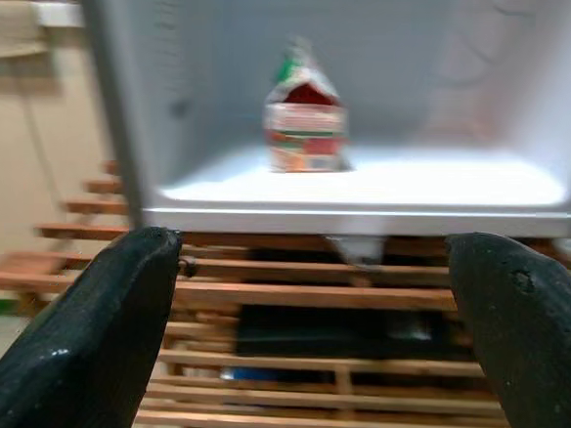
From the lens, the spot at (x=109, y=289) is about 6.6 cm away.
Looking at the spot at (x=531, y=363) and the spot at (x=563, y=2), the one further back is the spot at (x=563, y=2).
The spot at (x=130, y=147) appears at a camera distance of 30.6 cm.
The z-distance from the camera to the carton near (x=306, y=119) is 33.6 cm.
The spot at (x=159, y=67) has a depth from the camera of 31.9 cm.
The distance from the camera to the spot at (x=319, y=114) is 33.3 cm.
